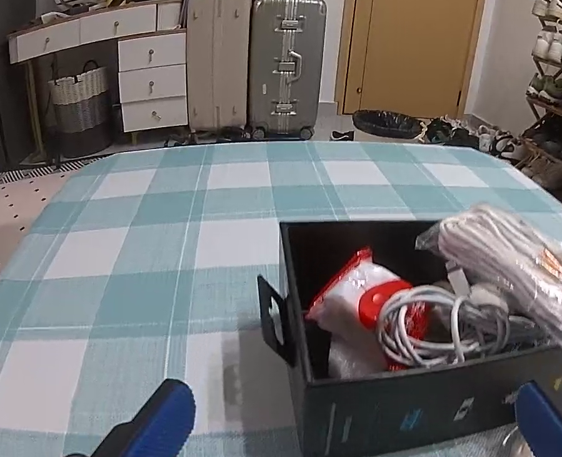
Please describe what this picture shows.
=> The picture shows an open black box holding cables and plastic packaging on a table with a teal-and-white checked cloth, with suitcases, drawers, shoes and a door in the background.
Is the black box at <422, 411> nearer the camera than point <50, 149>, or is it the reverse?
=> In this photo, of the black box at <422, 411> and point <50, 149>, the one closer to the camera is the black box at <422, 411>.
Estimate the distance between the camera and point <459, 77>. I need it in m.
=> From the look of it, point <459, 77> is 2.29 m from the camera.
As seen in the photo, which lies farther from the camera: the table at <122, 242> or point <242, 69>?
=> Between point <242, 69> and the table at <122, 242>, the one that lies farther from the camera is point <242, 69>.
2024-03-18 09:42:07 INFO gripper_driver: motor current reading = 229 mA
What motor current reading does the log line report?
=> The log line reports a motor current reading of 229 mA.
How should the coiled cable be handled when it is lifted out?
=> It should be grasped by the whole coil and lifted gently so that it does not snag on the neighbouring items.
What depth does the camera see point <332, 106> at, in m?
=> From the look of it, point <332, 106> is 2.37 m from the camera.
